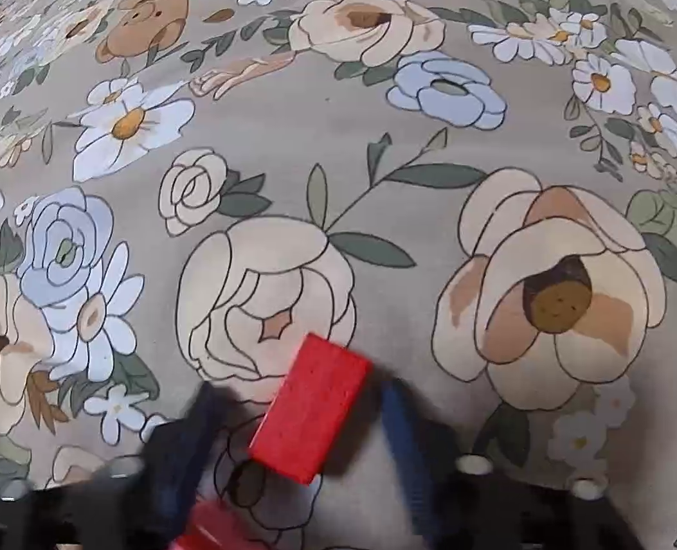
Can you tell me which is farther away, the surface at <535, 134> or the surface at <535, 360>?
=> the surface at <535, 134>
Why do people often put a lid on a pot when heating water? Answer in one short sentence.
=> A lid keeps the heat in, so the water boils sooner.
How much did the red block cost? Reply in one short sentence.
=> The photo can't show what the red block cost.
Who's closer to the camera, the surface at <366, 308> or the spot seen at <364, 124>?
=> the surface at <366, 308>
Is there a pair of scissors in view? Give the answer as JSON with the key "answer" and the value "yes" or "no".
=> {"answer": "no"}
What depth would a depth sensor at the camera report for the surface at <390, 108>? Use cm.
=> roughly 15.1 centimeters
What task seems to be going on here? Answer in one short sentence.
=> A gripper seems to be about to pick up a red block from a floral cloth.
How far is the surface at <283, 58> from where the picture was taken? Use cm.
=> roughly 17.4 centimeters
